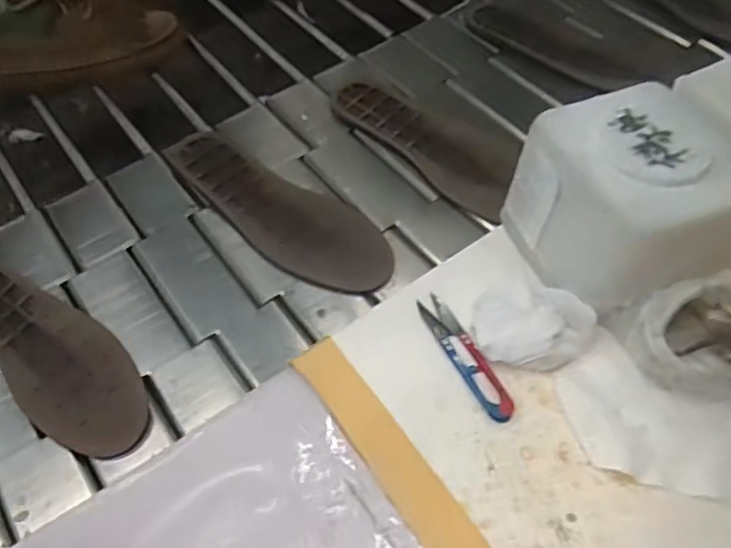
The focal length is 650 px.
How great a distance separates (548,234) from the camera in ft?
1.549

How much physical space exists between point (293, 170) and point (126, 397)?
0.909 ft

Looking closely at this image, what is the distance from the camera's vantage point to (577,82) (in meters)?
0.711

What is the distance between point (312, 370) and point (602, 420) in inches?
7.57

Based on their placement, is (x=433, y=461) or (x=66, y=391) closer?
(x=433, y=461)

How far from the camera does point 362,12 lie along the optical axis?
799mm

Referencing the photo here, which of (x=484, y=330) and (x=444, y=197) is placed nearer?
(x=484, y=330)

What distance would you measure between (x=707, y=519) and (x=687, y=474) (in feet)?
0.087

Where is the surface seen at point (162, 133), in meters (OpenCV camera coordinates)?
(-0.301, -0.209, 0.945)

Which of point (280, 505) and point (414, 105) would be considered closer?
point (280, 505)

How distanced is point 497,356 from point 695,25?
54.9cm

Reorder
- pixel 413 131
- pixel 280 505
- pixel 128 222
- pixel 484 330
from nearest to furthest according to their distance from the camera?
pixel 280 505, pixel 484 330, pixel 128 222, pixel 413 131

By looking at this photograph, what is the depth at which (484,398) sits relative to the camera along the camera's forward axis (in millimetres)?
437

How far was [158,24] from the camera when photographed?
71.2cm

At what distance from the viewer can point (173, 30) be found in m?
0.721

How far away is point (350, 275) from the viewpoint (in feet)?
1.811

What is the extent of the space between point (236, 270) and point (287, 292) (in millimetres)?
56

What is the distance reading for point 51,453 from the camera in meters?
0.462

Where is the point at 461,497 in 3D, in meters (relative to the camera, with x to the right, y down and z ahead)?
(0.058, 0.136, 0.401)

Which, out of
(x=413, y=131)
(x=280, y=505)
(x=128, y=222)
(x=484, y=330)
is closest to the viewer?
(x=280, y=505)

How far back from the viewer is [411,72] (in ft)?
2.374

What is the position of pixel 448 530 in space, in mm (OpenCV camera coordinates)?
(49, 151, 388)

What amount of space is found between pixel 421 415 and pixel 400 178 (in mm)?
275
